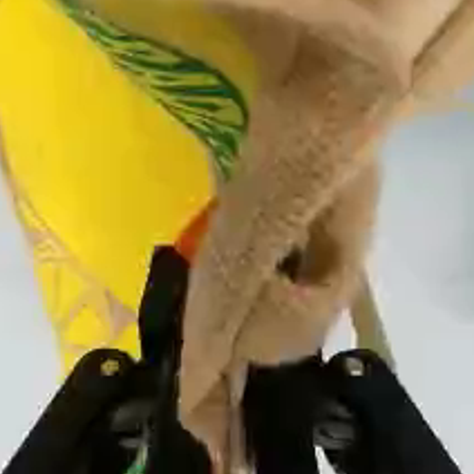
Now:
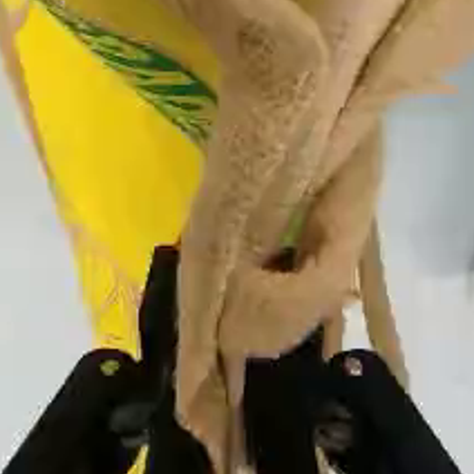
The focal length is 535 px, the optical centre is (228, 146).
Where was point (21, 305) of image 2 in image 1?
out of view
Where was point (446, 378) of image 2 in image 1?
out of view
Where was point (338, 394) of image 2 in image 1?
on the gripper
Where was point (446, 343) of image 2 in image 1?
out of view
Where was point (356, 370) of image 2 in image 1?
on the gripper
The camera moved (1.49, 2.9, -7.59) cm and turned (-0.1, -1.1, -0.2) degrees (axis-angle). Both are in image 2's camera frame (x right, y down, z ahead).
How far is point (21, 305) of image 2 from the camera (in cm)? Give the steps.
Match in image 1: out of view, so can't triangulate
Depth ≈ 52.4 cm
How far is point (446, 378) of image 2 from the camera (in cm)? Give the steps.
Match in image 1: out of view, so can't triangulate
Depth ≈ 68.5 cm
